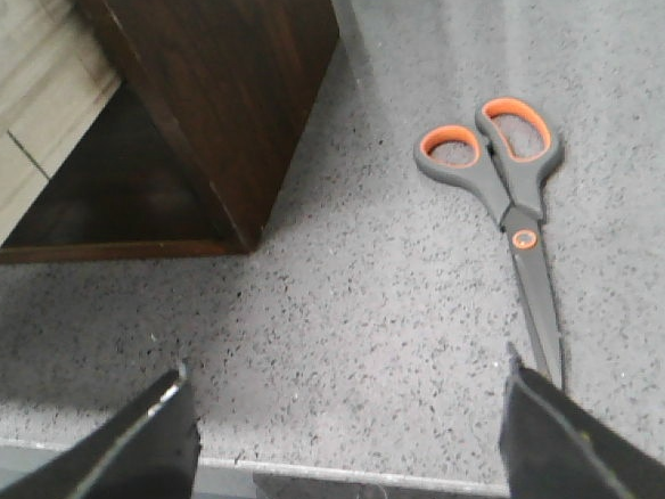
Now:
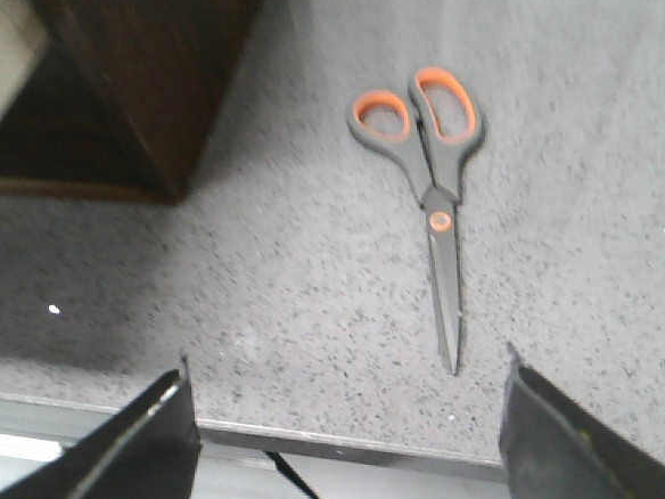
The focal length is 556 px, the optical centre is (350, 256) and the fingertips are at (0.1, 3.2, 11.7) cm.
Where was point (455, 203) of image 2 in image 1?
[540, 221]
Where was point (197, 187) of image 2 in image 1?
[270, 236]
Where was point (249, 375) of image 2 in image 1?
[326, 415]
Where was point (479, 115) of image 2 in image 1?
[556, 135]
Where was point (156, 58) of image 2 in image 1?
[225, 111]
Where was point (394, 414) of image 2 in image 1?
[493, 450]
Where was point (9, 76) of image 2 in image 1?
[81, 114]
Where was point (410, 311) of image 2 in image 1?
[500, 337]
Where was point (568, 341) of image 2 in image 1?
out of view
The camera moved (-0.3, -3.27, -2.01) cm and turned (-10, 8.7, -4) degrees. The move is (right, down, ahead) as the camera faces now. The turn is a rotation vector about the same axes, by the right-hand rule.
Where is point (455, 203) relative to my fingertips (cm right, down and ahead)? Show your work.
Match in image 1: (540, 221)
Lens distortion: small
Without the rotation = (540, 221) rotated by (10, -8.7, 4) degrees = (458, 135)
Disparity in y = 135 - 203 = -68 px
Pixels from centre = 135 - 256 = -121 px
Depth = (focal length · move down - pixels from centre · move ahead) / disparity = (556 · (-3.27) - (-121) · (-2.01)) / (-68) = (-1818.12 - 243.21) / (-68) = -2061.33 / (-68) = 30.3 cm
Right of the camera = (x - centre x) · depth / focal length = (455 - 350) · 30.3 / 556 = 5.7 cm
Down from the camera = (y - centre y) · depth / focal length = (203 - 256) · 30.3 / 556 = -2.9 cm
Offset = (right, down, depth) - fingertips = (5.7, -2.9, 30.3) - (0.1, 3.2, 11.7) = (5.6, -6.1, 18.6) cm
Would closing now pinch that exact spot? no
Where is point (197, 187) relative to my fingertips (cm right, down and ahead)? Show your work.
Match in image 1: (270, 236)
Lens distortion: small
Without the rotation = (270, 236) rotated by (10, -8.7, 4) degrees = (183, 126)
Disparity in y = 126 - 187 = -61 px
Pixels from centre = 126 - 256 = -130 px
Depth = (focal length · move down - pixels from centre · move ahead) / disparity = (556 · (-3.27) - (-130) · (-2.01)) / (-61) = (-1818.12 - 261.3) / (-61) = -2079.42 / (-61) = 34.1 cm
Right of the camera = (x - centre x) · depth / focal length = (197 - 350) · 34.1 / 556 = -9.4 cm
Down from the camera = (y - centre y) · depth / focal length = (187 - 256) · 34.1 / 556 = -4.2 cm
Offset = (right, down, depth) - fingertips = (-9.4, -4.2, 34.1) - (0.1, 3.2, 11.7) = (-9.5, -7.4, 22.4) cm
Would closing now pinch that exact spot? no
